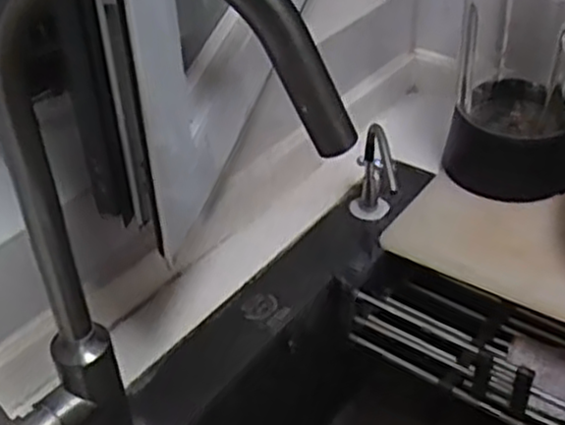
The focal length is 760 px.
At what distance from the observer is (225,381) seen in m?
0.69

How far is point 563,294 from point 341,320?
22.3 cm

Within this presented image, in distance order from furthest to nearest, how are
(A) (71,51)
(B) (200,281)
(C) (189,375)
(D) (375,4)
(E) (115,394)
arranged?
(D) (375,4)
(B) (200,281)
(C) (189,375)
(E) (115,394)
(A) (71,51)

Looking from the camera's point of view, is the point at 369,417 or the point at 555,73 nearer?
the point at 555,73

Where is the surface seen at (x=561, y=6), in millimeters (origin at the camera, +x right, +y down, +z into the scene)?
(262, -193, 719)

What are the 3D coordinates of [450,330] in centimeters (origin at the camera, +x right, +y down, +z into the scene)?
(18.3, 12.8, 82.3)

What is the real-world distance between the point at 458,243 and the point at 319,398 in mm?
220

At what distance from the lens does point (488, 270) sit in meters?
0.75

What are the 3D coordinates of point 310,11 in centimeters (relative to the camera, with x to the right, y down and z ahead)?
(3.6, -26.1, 99.8)

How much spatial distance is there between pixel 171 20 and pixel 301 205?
1.431 ft

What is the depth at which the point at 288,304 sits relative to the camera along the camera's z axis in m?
0.74

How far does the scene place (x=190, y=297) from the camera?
760mm

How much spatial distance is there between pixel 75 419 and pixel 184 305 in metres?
0.23

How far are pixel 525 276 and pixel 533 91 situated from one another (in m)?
0.24

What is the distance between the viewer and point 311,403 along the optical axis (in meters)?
0.80

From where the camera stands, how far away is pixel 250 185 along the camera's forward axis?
0.83 metres

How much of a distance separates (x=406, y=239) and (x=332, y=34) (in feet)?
1.15

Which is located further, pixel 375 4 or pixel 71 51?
pixel 375 4

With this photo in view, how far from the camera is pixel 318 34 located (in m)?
1.02

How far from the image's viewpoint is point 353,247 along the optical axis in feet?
2.66

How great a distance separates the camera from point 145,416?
0.65 m

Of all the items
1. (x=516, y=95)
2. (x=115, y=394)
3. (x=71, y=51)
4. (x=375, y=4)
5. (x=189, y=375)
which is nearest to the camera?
(x=71, y=51)

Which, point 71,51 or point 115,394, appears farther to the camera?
point 115,394
